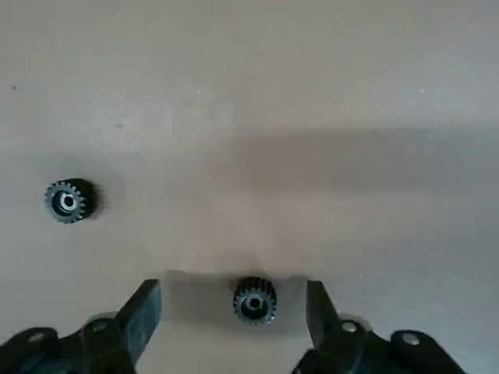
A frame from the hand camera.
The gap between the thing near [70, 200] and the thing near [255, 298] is 82 mm.
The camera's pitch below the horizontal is 80 degrees.
